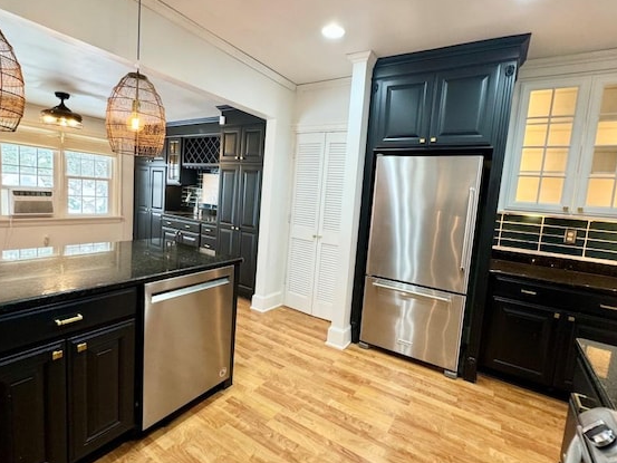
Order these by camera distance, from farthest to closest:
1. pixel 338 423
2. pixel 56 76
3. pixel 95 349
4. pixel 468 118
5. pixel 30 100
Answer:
pixel 30 100, pixel 56 76, pixel 468 118, pixel 338 423, pixel 95 349

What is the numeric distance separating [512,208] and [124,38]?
305 centimetres

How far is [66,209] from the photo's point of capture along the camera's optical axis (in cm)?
513

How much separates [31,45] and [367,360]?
3.83 meters

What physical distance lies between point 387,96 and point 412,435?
248 centimetres

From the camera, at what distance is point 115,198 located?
18.7 feet

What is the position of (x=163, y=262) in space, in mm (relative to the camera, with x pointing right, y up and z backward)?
(-854, -182, -1859)

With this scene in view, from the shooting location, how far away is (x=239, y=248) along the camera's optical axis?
3928mm

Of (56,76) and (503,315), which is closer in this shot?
(503,315)

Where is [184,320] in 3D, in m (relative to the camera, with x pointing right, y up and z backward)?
(-0.71, -0.51, -1.81)

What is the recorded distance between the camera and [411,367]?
105 inches

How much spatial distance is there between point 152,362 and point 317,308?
2.12 m

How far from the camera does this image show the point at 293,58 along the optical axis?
282 cm

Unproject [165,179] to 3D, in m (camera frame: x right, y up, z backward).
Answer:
(-2.35, 0.87, -5.16)

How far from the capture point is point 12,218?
4.54m

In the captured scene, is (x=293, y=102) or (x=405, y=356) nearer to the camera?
(x=405, y=356)

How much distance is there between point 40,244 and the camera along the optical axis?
4926mm

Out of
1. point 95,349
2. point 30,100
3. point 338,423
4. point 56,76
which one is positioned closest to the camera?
point 95,349

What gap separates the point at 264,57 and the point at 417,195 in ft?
5.99

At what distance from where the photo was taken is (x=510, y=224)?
292cm

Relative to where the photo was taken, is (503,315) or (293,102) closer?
(503,315)

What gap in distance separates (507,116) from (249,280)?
302cm

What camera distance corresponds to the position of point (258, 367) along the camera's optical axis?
250 centimetres
